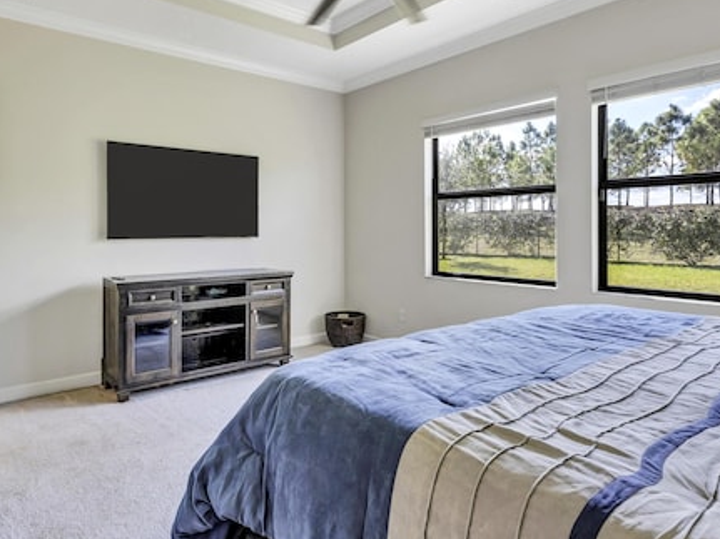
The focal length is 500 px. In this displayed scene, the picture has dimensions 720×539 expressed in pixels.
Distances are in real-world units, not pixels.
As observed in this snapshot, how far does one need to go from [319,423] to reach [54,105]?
11.8 feet

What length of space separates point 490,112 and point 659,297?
187 cm

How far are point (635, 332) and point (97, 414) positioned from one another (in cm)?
319

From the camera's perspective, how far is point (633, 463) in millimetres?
875

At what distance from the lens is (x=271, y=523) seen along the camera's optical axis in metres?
1.30

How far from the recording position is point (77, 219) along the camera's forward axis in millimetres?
3751

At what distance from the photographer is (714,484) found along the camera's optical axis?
82 cm

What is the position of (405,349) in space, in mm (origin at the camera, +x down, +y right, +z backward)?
(260, 148, -1650)

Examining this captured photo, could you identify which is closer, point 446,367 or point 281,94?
point 446,367

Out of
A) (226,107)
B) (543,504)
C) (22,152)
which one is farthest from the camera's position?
(226,107)

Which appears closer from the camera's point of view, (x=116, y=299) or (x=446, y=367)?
(x=446, y=367)

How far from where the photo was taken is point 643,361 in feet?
4.98

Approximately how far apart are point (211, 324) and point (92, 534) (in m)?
2.06

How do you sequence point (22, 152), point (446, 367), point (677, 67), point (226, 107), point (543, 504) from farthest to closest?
point (226, 107), point (22, 152), point (677, 67), point (446, 367), point (543, 504)

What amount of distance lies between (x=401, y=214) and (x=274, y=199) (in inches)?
49.7

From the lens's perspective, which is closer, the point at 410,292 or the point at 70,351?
the point at 70,351

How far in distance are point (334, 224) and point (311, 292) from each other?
31.0 inches

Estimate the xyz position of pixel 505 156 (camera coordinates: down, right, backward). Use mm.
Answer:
(-963, 1219, -4117)

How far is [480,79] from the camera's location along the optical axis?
405 centimetres

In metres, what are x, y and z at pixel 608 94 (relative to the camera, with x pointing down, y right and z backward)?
(-1.19, 1.68, -3.29)

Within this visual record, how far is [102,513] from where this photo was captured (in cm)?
221

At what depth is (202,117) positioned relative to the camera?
4.32 metres

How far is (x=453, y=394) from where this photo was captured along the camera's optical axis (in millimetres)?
1248
